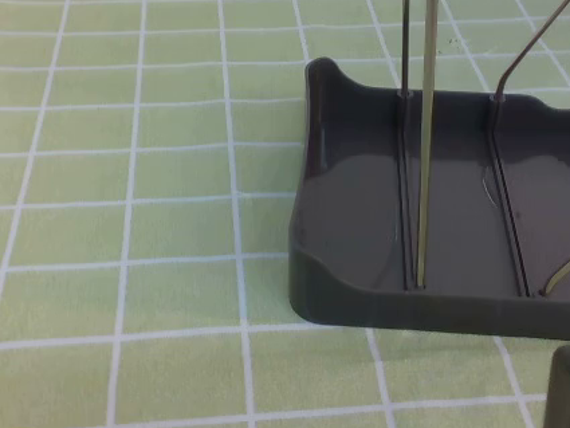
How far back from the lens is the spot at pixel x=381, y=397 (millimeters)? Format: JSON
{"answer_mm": 311}
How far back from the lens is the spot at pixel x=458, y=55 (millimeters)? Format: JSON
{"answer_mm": 520}
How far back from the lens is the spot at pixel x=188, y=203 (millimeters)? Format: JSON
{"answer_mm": 398}
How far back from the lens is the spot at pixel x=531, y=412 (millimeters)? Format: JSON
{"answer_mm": 307}
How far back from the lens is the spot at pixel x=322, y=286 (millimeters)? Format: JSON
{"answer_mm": 328}
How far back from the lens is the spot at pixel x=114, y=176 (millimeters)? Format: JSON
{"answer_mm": 412}
